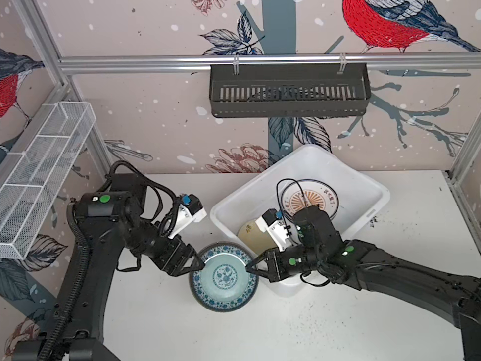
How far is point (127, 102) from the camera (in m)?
1.08
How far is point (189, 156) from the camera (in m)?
1.23
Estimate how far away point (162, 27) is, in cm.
90.5
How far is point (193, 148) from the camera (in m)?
1.20
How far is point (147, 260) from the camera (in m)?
0.69
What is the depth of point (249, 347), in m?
0.87
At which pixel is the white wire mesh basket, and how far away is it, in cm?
(16, 213), 73.9 cm
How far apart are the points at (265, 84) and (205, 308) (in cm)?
58.9
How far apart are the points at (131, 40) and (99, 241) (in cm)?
63.9
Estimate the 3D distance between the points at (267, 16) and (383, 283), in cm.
69.9
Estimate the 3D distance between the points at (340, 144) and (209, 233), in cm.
52.1
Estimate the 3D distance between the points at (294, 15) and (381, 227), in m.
0.64
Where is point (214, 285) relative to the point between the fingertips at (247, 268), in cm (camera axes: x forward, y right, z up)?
-1.1, -7.1, -3.5
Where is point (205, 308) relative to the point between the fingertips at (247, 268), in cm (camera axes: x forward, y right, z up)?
-3.6, -8.6, -7.8
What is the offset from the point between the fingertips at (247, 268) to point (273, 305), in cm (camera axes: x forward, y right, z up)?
13.6, 6.2, -12.0
